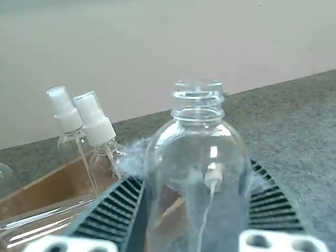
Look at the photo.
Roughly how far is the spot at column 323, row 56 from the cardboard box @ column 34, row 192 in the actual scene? 55.9cm.
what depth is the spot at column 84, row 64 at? 42.3cm.
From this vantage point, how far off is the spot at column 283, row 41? 48.8cm.
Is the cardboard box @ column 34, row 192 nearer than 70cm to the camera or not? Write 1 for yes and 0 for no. 1
